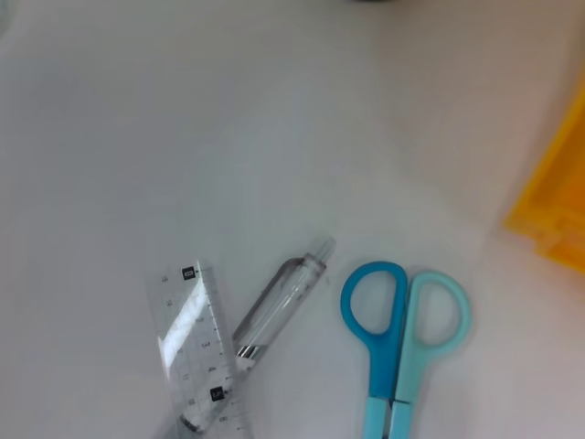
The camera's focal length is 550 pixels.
Q1. What's the camera's distance to the surface at (324, 101)?
A1. Somewhere near 261 millimeters.

Q2. What's the camera's distance to the surface at (176, 101)?
A2. Somewhere near 270 millimeters.

Q3. What's the camera's distance to the surface at (121, 44)?
A3. Somewhere near 281 millimeters.

Q4. What's the camera's distance to the surface at (311, 164)?
A4. Somewhere near 254 millimeters.

Q5. What's the camera's distance to the surface at (551, 390)?
A5. Somewhere near 220 millimeters.

Q6. What's the camera's distance to the surface at (564, 367)?
A6. Somewhere near 221 millimeters.

Q7. Between the surface at (311, 164) and the surface at (324, 101), what's the distance?
A7. Best guess: 31 millimeters.

